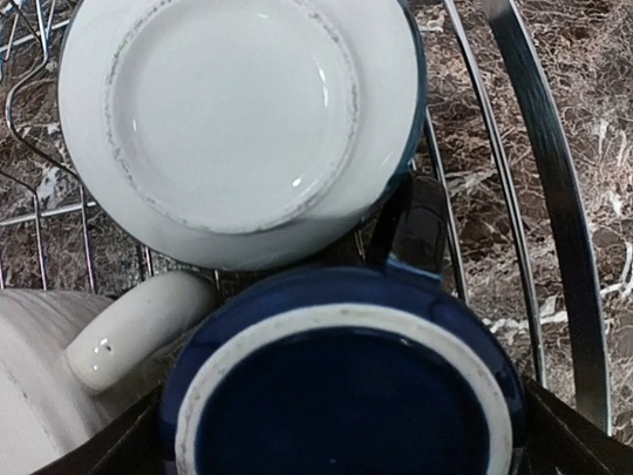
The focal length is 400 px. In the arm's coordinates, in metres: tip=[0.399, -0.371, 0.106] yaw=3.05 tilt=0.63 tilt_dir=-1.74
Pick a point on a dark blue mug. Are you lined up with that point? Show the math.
Dark blue mug: pixel (331, 370)
Spot straight below the gripper: (345, 408)
Gap right in the image ~ -0.004 m
Gap up in the image ~ 0.016 m
Image right, in the arm's axes = (cos(yaw), sin(yaw)) = (cos(3.05), sin(3.05)) = (-0.996, 0.091)
Image up, in the arm's axes = (-sin(yaw), cos(yaw)) = (-0.091, -0.996)
Move = gap right * image right + gap up * image up = -0.004 * (-0.996, 0.091) + 0.016 * (-0.091, -0.996) = (0.003, -0.016) m
Goal = tip + move = (0.399, -0.371) + (0.003, -0.016) = (0.402, -0.387) m
Length of the move = sqrt(0.003**2 + (-0.016)**2) = 0.016 m
Lined up (within 0.02 m)? 0.016 < 0.02, so yes
